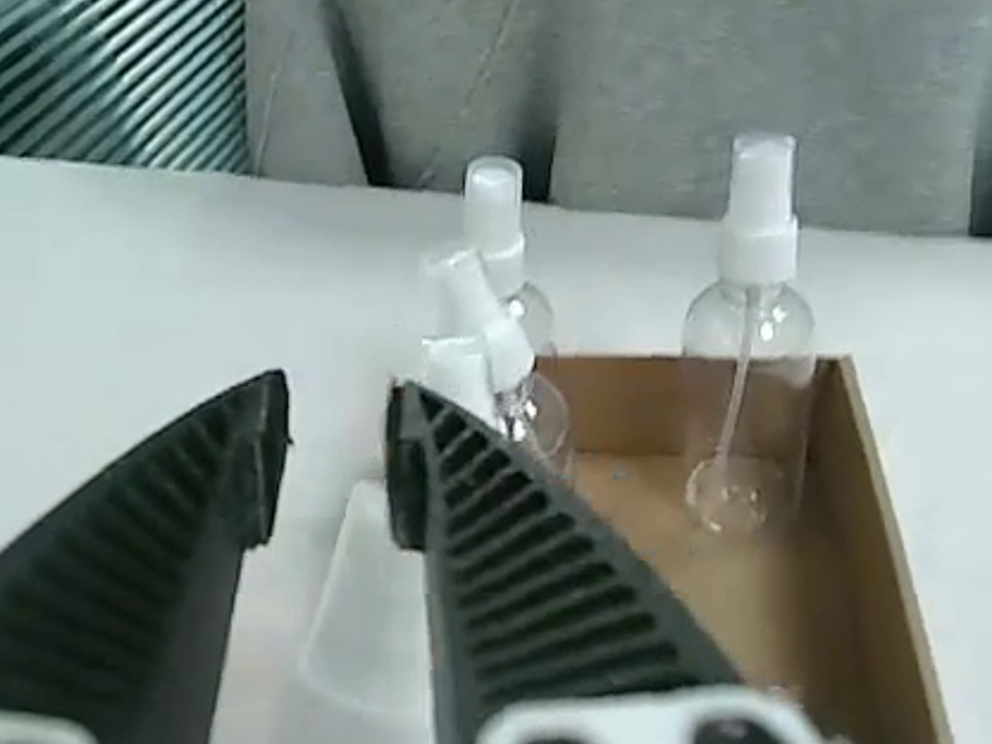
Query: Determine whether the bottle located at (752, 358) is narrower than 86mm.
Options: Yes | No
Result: Yes
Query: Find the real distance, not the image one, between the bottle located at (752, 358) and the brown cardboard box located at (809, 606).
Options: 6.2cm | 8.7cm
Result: 8.7cm
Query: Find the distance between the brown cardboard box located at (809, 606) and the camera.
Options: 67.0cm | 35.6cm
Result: 35.6cm
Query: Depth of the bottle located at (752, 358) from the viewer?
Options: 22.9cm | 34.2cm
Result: 34.2cm
